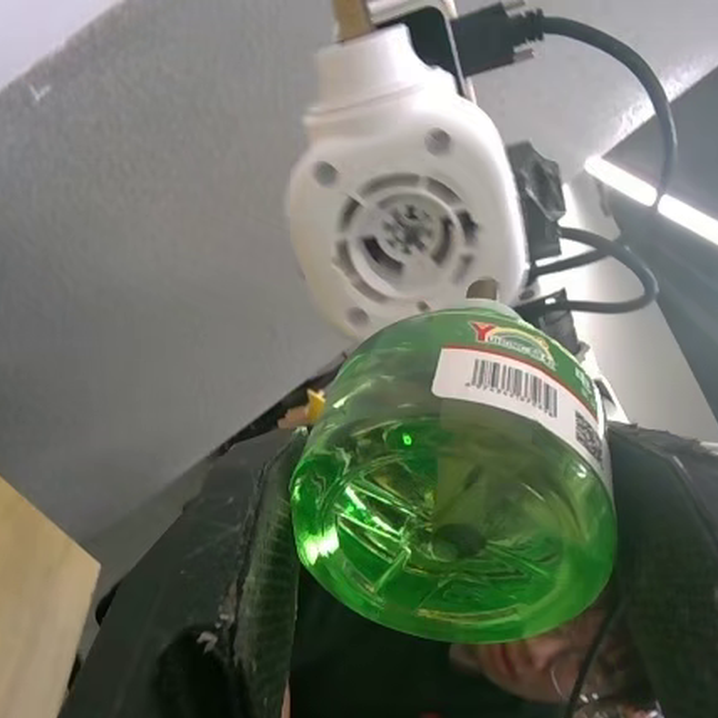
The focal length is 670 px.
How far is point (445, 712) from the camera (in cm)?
85.9
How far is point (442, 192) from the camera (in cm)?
14.9
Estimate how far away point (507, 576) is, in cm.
9.3
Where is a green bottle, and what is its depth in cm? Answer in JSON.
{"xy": [452, 495], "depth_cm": 8.6}
